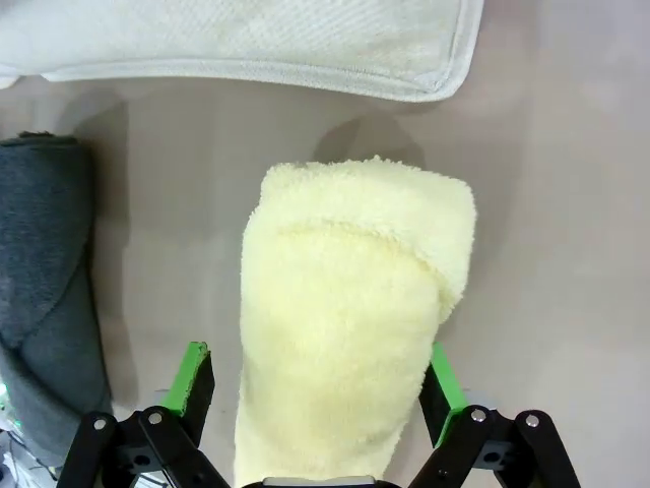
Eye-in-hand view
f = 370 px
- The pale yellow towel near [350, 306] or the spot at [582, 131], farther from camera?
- It's the spot at [582, 131].
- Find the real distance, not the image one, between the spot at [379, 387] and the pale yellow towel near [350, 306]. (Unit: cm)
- Approximately 2.9 centimeters.
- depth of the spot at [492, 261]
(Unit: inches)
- Close to 6.1 inches.
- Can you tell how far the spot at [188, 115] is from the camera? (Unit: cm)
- Estimated at 17.1 centimeters.
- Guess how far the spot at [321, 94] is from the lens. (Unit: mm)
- Its depth is about 154 millimeters.
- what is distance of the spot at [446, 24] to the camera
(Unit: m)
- Estimated at 0.122 meters.
